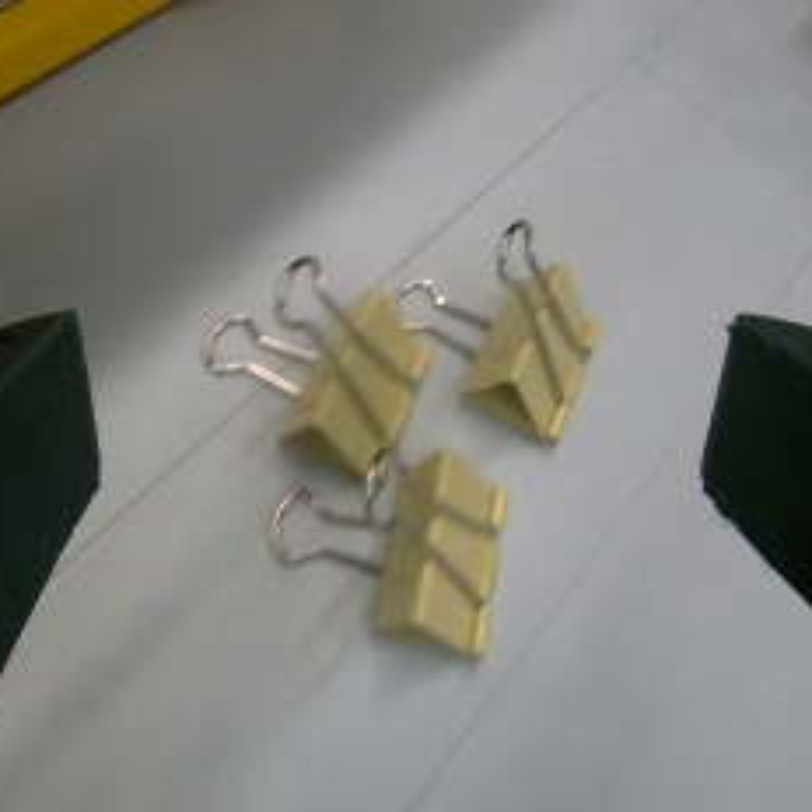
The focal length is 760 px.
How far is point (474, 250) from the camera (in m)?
0.227
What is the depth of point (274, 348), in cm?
20.1
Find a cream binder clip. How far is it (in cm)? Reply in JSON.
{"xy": [526, 376], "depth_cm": 19.1}
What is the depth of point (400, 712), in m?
0.170
